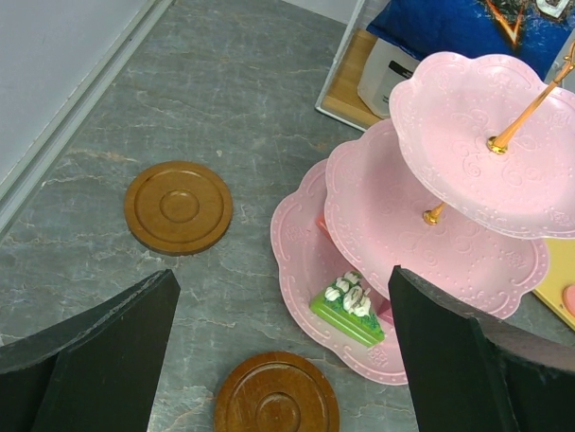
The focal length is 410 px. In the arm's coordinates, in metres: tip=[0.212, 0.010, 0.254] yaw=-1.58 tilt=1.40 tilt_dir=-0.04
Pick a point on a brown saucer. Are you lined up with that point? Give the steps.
Brown saucer: pixel (276, 411)
Going straight down, the gripper lands at: (226, 384)
Gap right in the image ≈ 0.045 m
Gap up in the image ≈ -0.020 m
Image right, in the arm's axes = (cos(yaw), sin(yaw)) = (cos(-1.58), sin(-1.58)) = (-0.009, -1.000)
Image up, in the arm's axes = (-sin(yaw), cos(yaw)) = (1.000, -0.009)
Move = gap right · image right + gap up · image up = 0.045 · (-0.009, -1.000) + (-0.020) · (1.000, -0.009) = (-0.020, -0.045) m
New position = tip + move = (0.212, 0.010) + (-0.020, -0.045) = (0.192, -0.035) m
Distance to move = √((-0.020)² + (-0.045)²) = 0.049 m
Lined up (within 0.02 m)? 0.049 ≥ 0.02, so no
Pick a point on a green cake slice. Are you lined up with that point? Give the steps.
Green cake slice: pixel (359, 327)
Going straight down, the gripper lands at: (226, 384)
Gap right in the image ≈ 0.119 m
Gap up in the image ≈ 0.052 m
Image right, in the arm's axes = (cos(yaw), sin(yaw)) = (cos(-1.58), sin(-1.58)) = (-0.009, -1.000)
Image up, in the arm's axes = (-sin(yaw), cos(yaw)) = (1.000, -0.009)
Move = gap right · image right + gap up · image up = 0.119 · (-0.009, -1.000) + 0.052 · (1.000, -0.009) = (0.051, -0.119) m
New position = tip + move = (0.212, 0.010) + (0.051, -0.119) = (0.263, -0.109) m
Distance to move = √(0.051² + (-0.119)²) = 0.129 m
Lined up (within 0.02 m)? 0.129 ≥ 0.02, so no
